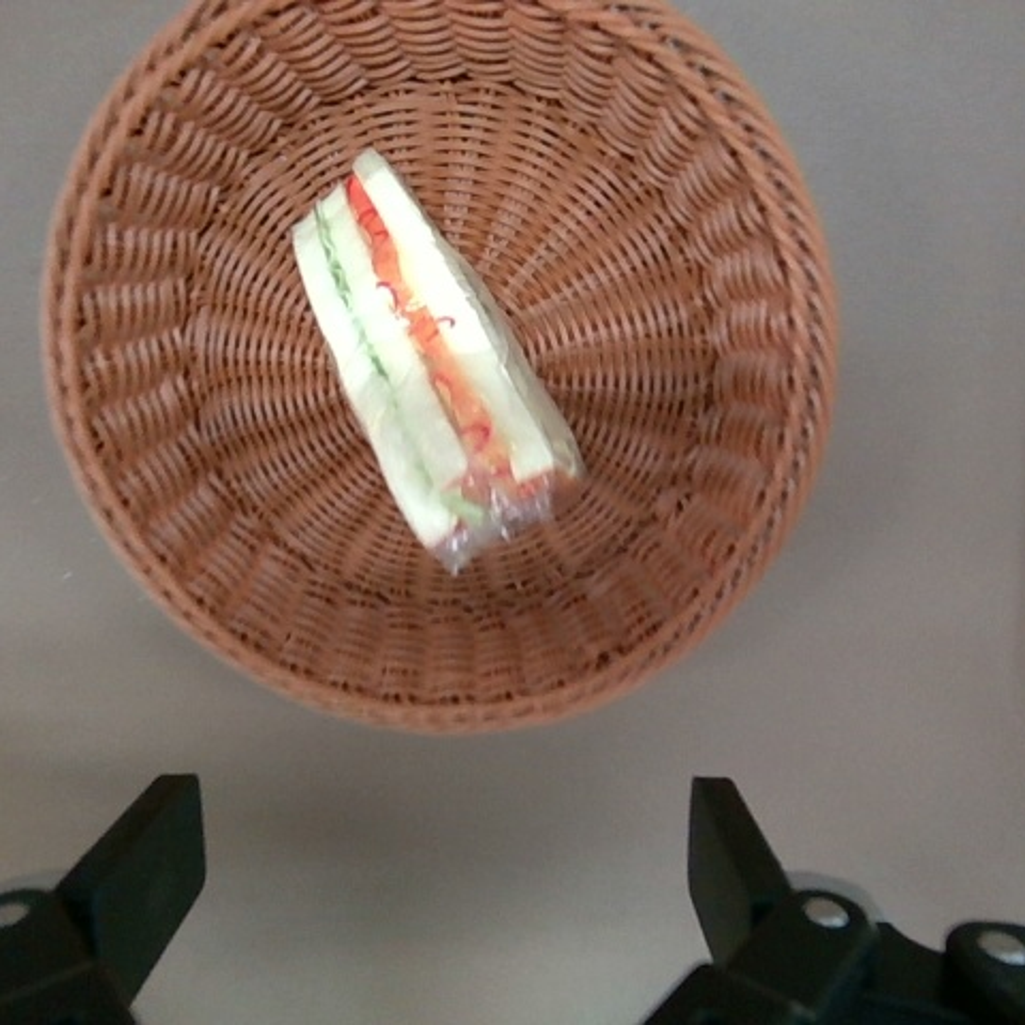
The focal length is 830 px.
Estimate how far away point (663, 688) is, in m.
0.407
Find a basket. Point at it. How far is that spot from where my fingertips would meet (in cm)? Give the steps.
Where the fingertips would meet: pixel (452, 789), depth: about 16.3 cm
Basket: pixel (169, 537), depth: about 34.2 cm
Forward = object depth - fingertip depth = 34.2 - 16.3 = 17.9 cm
Right of the fingertips: about -13.0 cm
Down from the fingertips: about -4.7 cm
Straight-line distance = sqrt(forward^2 + right^2 + down^2) = sqrt(17.9^2 + (-13.0)^2 + (-4.7)^2) = 22.6 cm
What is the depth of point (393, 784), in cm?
42.9
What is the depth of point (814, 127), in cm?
32.5
